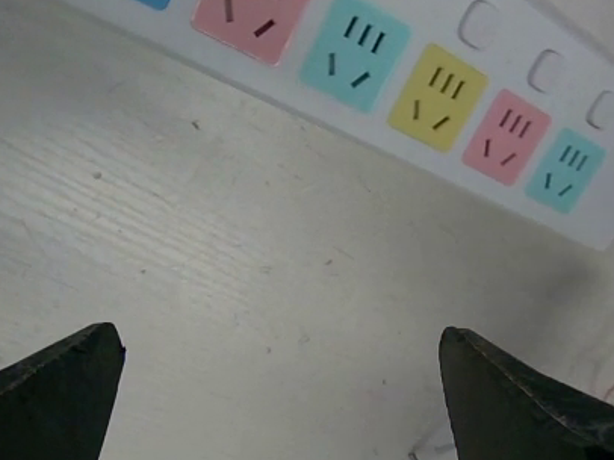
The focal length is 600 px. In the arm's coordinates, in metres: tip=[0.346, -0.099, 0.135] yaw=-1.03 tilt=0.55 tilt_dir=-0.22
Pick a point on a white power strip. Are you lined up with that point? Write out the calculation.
White power strip: at (348, 17)
Spot straight below the gripper: (175, 188)
Gap right in the image ~ 0.061 m
Gap up in the image ~ 0.066 m
Image right, in the arm's axes = (cos(yaw), sin(yaw)) = (cos(-1.03), sin(-1.03)) = (0.515, -0.857)
Image up, in the arm's axes = (-sin(yaw), cos(yaw)) = (0.857, 0.515)
Move = gap right * image right + gap up * image up = 0.061 * (0.515, -0.857) + 0.066 * (0.857, 0.515) = (0.088, -0.018) m
Target = tip + move = (0.346, -0.099) + (0.088, -0.018) = (0.434, -0.117) m
Length of the move = sqrt(0.088**2 + (-0.018)**2) = 0.090 m
Lined up (within 0.02 m)? 0.090 >= 0.02, so no
